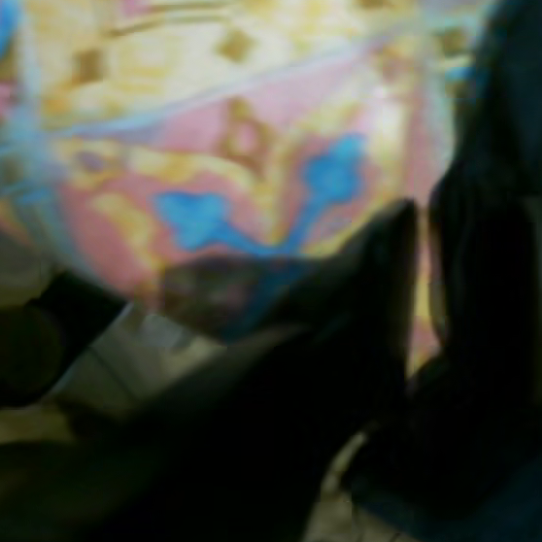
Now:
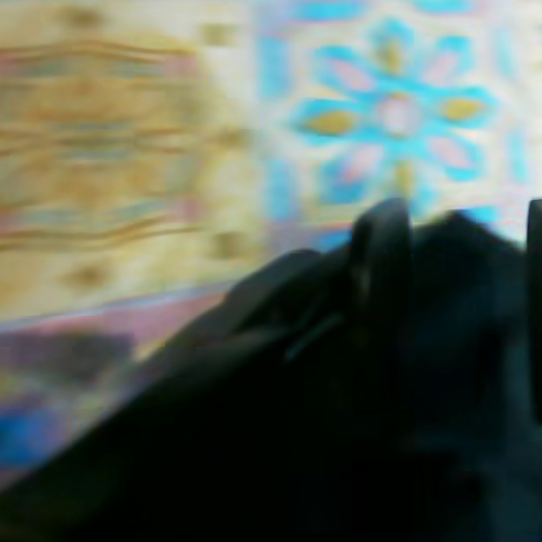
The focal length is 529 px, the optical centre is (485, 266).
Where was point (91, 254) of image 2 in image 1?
[232, 21]
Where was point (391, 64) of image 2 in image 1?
out of view
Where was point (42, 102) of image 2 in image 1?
out of view
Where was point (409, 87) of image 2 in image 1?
out of view
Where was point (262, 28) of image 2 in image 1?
out of view
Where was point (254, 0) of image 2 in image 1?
out of view
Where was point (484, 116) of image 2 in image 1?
out of view
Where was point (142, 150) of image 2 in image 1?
out of view
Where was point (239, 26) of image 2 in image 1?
out of view
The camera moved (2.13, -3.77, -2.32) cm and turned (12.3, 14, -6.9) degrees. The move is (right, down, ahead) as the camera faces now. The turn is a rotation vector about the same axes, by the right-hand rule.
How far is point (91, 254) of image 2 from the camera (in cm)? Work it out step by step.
In image 1: (232, 21)
Lens distortion: small
Without the rotation = (232, 21) rotated by (-12.3, -14, 6.9) degrees = (109, 85)
Disparity in y = 85 − 254 = -169 px
Pixels from centre = 85 − 266 = -181 px
Depth = (focal length × move down − pixels from centre × move ahead) / disparity = (529 × (-3.77) − (-181) × (-2.32)) / (-169) = (-1994.33 − 419.92) / (-169) = -2414.25 / (-169) = 14.3 cm
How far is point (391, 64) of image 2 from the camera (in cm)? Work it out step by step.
In image 1: out of view, so can't triangulate
Depth by eye ≈ 17.9 cm
